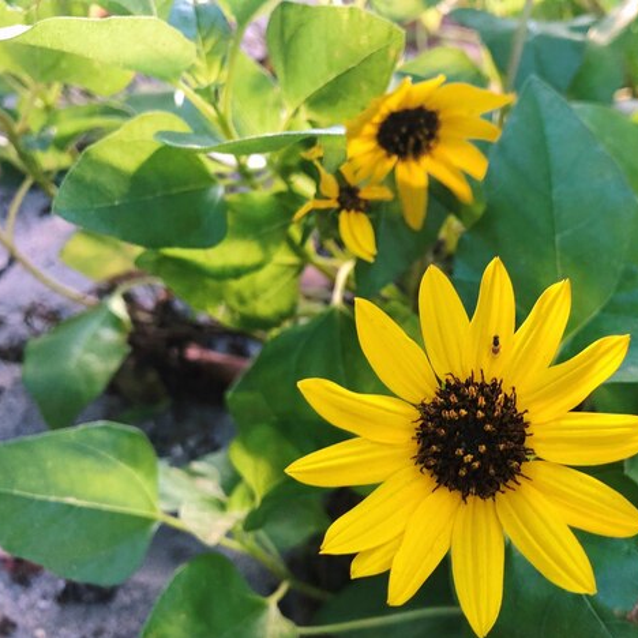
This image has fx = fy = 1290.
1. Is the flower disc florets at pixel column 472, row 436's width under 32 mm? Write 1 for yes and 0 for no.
1
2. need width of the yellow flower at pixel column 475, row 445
roughly 62 mm
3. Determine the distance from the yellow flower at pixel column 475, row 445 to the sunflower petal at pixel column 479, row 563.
roughly 22 mm
